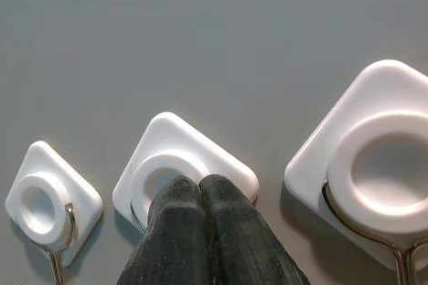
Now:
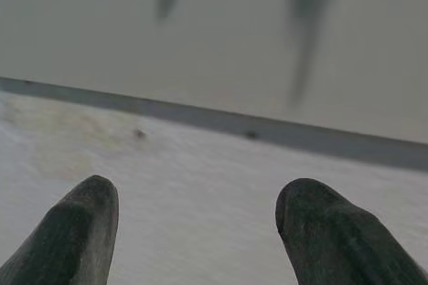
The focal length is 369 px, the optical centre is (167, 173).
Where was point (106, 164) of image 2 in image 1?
out of view
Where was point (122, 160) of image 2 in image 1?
out of view
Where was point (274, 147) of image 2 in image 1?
out of view
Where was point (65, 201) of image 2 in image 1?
on the gripper
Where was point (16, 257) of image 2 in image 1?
on the gripper
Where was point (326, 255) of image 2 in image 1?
on the gripper
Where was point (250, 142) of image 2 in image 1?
out of view
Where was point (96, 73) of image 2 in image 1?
out of view
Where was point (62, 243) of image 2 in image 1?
on the gripper
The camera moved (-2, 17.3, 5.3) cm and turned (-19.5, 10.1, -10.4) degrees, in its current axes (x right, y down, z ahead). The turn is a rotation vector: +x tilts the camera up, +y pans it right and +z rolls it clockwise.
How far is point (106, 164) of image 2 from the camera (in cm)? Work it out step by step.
Same point in image 1: out of view, so can't triangulate
Estimated depth: about 17.7 cm
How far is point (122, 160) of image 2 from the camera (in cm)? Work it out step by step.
Same point in image 1: out of view, so can't triangulate
Estimated depth: about 17.2 cm
